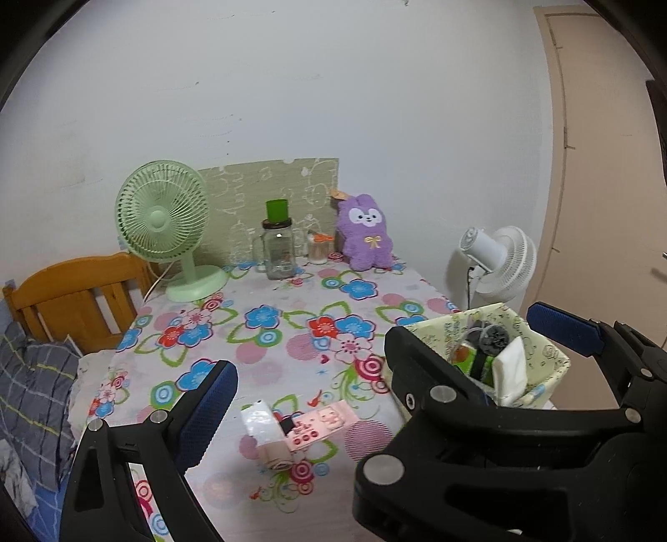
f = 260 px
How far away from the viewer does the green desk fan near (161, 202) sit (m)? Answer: Close to 0.382 meters.
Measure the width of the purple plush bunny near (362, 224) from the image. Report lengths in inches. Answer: 4.6 inches wide.
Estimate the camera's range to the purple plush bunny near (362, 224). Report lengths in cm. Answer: Roughly 65.5 centimeters from the viewpoint.
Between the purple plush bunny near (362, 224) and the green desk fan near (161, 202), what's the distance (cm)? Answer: ~48.5 centimeters
